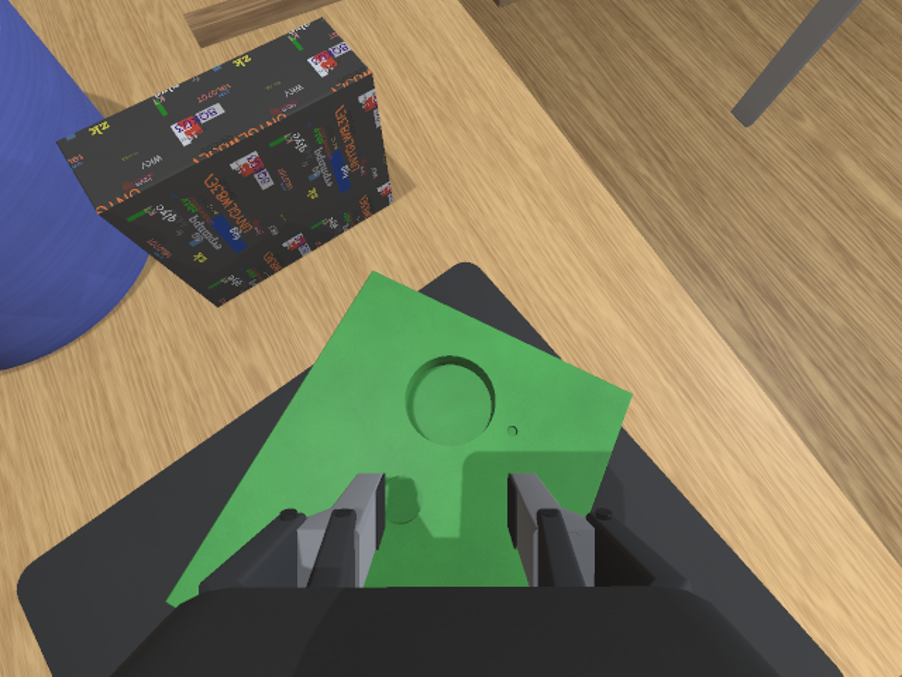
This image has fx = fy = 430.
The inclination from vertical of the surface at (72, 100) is 4°.
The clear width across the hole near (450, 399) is 1.7 inches.
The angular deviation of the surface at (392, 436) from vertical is 90°.
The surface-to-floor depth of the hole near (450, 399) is 0.7 inches.
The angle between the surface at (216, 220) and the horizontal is 90°.
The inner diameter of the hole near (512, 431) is 0.2 inches.
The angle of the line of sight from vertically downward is 18°.
